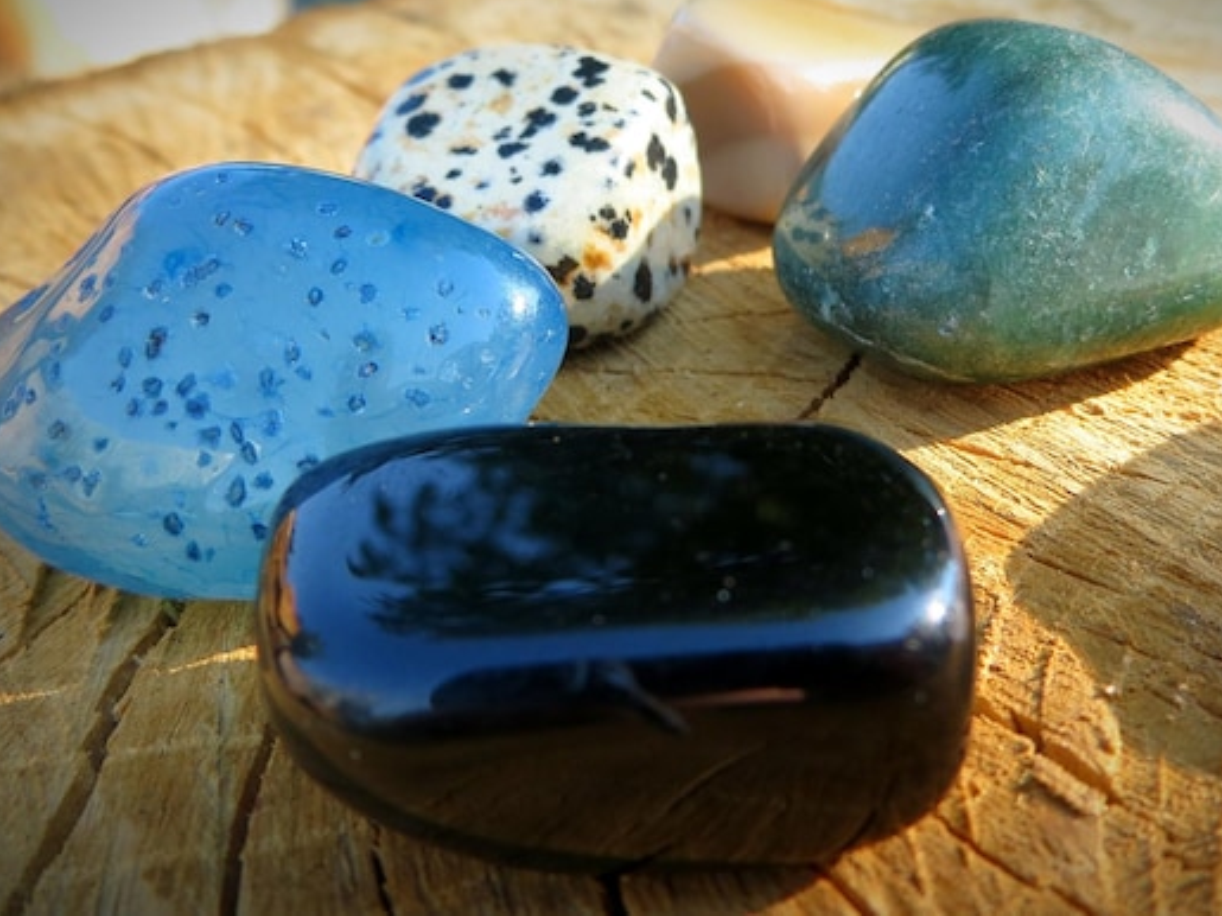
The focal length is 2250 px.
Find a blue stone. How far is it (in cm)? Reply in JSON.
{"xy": [233, 369], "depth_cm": 10.0}
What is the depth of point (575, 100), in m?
0.122
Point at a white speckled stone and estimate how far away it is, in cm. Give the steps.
Location: (556, 169)
Endpoints: (404, 84), (694, 250)
Size in the image = √((694 - 404)² + (250 - 84)²) = 334 px
True size ≈ 1.8 cm
Depth = focal length × true size / size in the image = 2250 × 1.8 / 334 = 12.1 cm
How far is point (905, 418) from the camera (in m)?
0.113
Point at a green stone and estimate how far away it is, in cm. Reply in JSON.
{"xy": [1030, 210], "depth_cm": 10.9}
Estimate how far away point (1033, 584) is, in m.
0.101
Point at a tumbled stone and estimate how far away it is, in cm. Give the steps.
Location: (622, 639)
Endpoints: (259, 625), (971, 653)
Size in the image = √((971 - 259)² + (653 - 625)²) = 713 px
True size ≈ 2.7 cm
Depth = focal length × true size / size in the image = 2250 × 2.7 / 713 = 8.5 cm
